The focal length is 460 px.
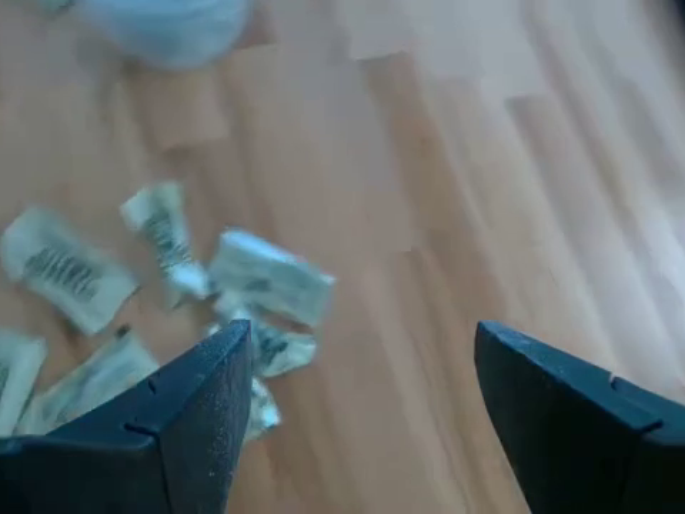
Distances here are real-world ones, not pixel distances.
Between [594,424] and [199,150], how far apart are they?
0.719 feet

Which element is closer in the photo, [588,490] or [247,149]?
[588,490]

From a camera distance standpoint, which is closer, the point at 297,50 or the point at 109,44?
the point at 109,44

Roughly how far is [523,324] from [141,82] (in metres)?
0.246

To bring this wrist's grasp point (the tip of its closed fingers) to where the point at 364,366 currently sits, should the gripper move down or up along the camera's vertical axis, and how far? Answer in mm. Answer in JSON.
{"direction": "down", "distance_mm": 36}

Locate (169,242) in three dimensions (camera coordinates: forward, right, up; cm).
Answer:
(21.3, -8.1, 0.7)

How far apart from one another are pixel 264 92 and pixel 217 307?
4.82 inches

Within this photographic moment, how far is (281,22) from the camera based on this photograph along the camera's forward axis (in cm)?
27.0

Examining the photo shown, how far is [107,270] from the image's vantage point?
210mm

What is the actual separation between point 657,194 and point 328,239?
23.3 centimetres

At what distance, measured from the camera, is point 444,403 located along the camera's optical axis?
243 millimetres

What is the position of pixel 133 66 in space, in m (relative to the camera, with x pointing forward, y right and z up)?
(0.239, -0.110, 0.100)

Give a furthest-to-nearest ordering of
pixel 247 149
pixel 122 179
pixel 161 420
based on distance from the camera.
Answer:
pixel 247 149
pixel 122 179
pixel 161 420

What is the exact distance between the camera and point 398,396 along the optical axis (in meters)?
0.237

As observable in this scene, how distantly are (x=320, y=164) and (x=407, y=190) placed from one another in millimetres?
52

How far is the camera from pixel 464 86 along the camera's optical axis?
29.5cm

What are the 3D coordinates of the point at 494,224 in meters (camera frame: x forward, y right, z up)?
(0.277, 0.089, 0.019)

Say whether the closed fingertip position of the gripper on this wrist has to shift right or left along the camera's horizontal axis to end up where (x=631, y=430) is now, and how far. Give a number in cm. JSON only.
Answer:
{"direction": "right", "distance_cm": 3.1}

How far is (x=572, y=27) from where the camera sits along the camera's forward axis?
0.334m

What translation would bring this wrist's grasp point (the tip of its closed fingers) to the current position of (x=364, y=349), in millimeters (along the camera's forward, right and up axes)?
(129, 4, -28)

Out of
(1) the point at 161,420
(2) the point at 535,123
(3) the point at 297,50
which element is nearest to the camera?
(1) the point at 161,420

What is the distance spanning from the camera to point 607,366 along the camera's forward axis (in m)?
0.275

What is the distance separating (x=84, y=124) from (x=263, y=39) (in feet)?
0.357

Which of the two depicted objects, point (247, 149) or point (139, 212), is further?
point (247, 149)

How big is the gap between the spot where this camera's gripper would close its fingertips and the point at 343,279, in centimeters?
13.5

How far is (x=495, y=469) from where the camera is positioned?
242 millimetres

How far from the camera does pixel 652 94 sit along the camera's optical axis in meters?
0.339
